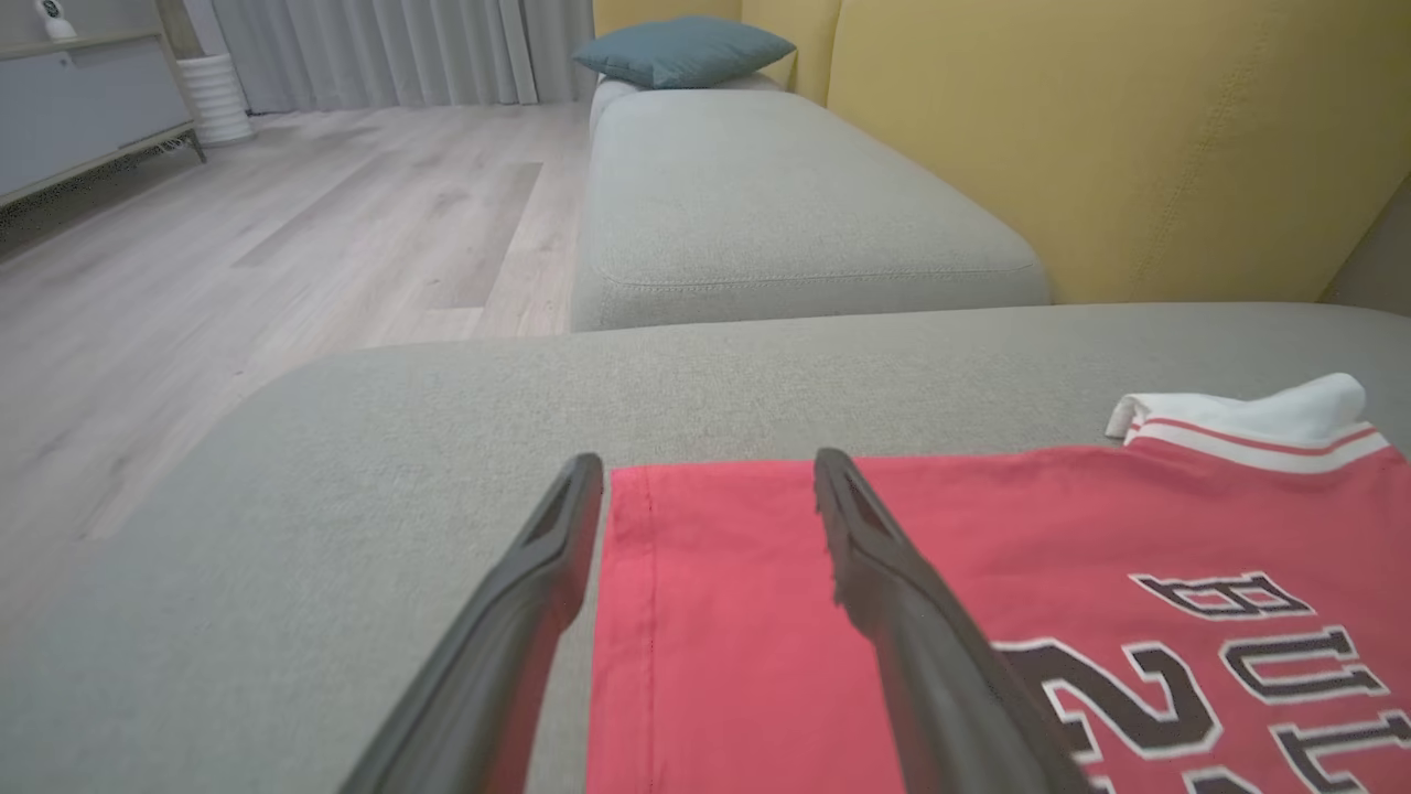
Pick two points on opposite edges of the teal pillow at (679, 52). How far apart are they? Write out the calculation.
Physical size: about 65.9 cm
Endpoints: (572, 56), (795, 49)
Size in pixels = sqrt((795 - 572)^2 + (56 - 49)^2) = 223 px
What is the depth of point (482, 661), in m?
0.064
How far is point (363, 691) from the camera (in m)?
0.199
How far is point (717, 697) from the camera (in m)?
0.194
